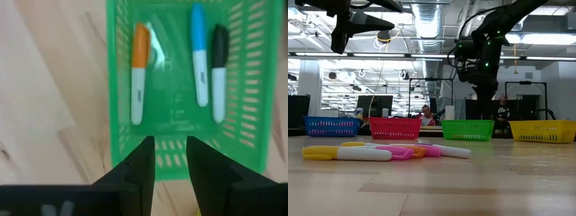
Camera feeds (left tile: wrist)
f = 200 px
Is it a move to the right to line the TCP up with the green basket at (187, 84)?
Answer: yes
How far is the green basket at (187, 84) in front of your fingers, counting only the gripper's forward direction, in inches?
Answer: 3.4 inches
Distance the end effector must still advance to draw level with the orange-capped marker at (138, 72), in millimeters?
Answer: 73 millimeters
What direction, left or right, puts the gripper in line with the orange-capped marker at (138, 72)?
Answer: left
